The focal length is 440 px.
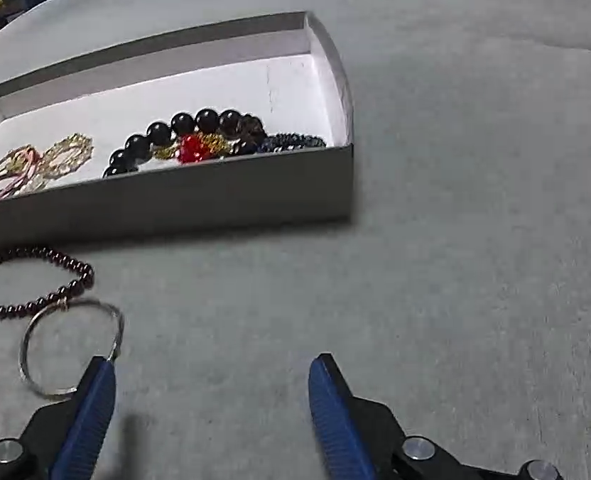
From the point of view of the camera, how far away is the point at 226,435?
4.73 inches

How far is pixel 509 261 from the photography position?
0.529ft

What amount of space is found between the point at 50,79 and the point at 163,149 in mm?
175

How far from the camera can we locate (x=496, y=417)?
4.57 inches

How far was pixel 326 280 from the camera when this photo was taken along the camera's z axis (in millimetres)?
163

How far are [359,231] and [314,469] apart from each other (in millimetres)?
99

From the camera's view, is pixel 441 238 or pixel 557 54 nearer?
pixel 441 238

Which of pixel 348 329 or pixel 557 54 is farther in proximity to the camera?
pixel 557 54

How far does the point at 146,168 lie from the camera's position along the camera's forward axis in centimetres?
23.1

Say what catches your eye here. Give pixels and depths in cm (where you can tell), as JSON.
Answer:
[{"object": "tray", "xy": [143, 221], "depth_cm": 18.5}, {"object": "silver ring", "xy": [72, 345]}]

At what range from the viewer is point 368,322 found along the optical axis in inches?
5.82

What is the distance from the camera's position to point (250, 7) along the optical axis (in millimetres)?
496

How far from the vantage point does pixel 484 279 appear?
15.6 cm

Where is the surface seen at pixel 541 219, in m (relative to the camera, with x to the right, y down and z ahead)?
(0.114, -0.010, 0.177)

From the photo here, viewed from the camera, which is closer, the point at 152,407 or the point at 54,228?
the point at 152,407

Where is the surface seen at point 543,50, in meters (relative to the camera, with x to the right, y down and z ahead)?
(0.245, -0.178, 0.341)

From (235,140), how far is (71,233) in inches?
4.02

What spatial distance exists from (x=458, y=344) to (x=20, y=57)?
2.145ft
